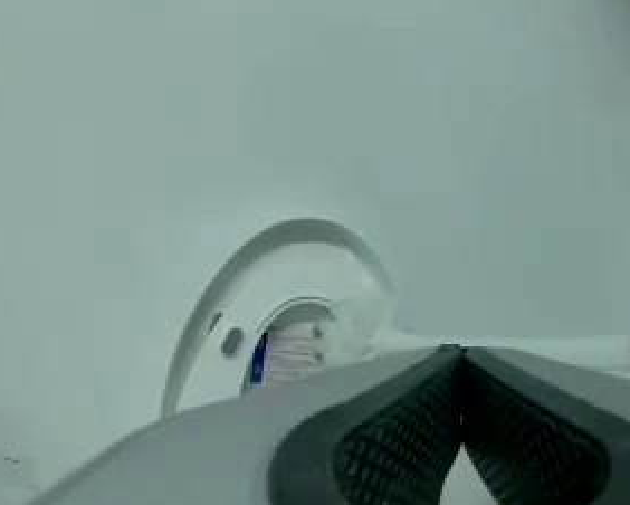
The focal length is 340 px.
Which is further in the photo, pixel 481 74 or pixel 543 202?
pixel 543 202

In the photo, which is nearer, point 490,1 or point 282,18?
point 282,18

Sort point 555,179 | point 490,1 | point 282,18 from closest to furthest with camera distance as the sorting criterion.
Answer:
point 282,18 → point 490,1 → point 555,179

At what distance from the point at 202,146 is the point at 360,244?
295 mm

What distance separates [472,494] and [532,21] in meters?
1.428

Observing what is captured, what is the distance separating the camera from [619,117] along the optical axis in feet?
2.666

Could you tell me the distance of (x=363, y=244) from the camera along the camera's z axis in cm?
56.5

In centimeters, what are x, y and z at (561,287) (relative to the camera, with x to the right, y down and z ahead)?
(73.0, 13.9, 85.0)

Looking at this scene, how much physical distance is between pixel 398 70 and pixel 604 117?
0.843 m

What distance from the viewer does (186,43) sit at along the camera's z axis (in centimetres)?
49.5

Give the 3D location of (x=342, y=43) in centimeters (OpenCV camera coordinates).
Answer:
(2.7, -37.2, 54.7)

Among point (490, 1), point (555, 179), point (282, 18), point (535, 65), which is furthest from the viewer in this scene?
point (555, 179)

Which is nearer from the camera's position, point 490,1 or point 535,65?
point 490,1

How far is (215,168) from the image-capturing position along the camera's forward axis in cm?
54.7

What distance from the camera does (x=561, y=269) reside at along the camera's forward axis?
836 millimetres

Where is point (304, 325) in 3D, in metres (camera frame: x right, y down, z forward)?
(-0.018, 0.114, 0.563)

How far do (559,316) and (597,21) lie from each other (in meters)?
1.078

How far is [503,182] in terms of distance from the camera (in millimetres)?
702

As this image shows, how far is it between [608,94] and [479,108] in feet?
2.247

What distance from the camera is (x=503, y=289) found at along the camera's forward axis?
76.7 cm

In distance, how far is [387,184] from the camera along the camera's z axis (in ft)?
2.050

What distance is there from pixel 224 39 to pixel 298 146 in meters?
0.214

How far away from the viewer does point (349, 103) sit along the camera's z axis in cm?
57.6
